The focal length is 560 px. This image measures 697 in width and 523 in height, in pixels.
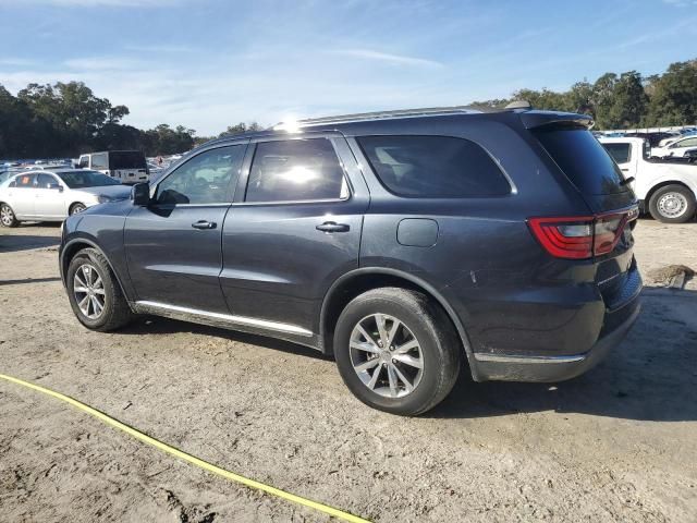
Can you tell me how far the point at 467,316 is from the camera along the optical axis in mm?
3055

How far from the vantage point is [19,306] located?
20.7ft

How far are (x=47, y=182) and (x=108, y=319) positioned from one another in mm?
10385

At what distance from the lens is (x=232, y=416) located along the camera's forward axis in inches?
136

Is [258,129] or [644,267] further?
[644,267]

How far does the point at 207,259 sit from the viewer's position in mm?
4168

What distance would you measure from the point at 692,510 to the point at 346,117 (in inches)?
117

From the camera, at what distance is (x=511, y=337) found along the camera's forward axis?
298cm

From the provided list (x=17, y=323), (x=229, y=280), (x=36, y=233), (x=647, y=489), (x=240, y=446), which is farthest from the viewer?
(x=36, y=233)

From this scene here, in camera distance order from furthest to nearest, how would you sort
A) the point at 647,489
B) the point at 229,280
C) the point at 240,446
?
the point at 229,280, the point at 240,446, the point at 647,489

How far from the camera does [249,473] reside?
2.84 m

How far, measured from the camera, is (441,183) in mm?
3189

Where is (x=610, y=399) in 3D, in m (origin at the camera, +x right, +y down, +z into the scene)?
(1.64, 0.86, 3.50)

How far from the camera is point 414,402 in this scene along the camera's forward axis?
3.25m

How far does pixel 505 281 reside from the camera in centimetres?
291

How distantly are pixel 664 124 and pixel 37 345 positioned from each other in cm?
8224

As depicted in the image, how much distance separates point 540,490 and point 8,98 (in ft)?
311

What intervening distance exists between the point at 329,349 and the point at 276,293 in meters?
0.52

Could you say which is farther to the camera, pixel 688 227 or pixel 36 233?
pixel 36 233

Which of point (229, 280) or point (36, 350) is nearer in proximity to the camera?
point (229, 280)

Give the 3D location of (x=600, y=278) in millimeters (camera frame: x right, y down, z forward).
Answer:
(1325, 89, 2947)

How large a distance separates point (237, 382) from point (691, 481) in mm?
2741

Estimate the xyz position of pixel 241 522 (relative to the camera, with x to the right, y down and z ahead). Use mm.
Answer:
(-473, 1149, 2471)
